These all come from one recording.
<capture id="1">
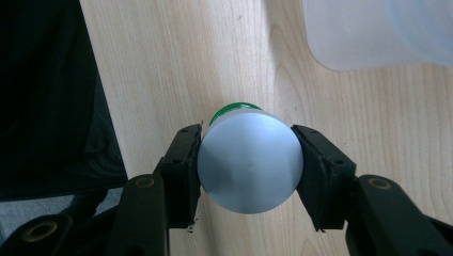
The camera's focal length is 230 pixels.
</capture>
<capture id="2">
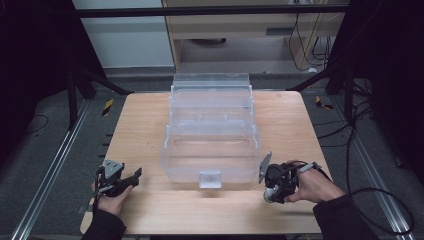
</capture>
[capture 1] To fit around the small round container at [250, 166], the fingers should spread 3.8 centimetres.
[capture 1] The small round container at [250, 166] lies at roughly 8.2 centimetres from the camera.
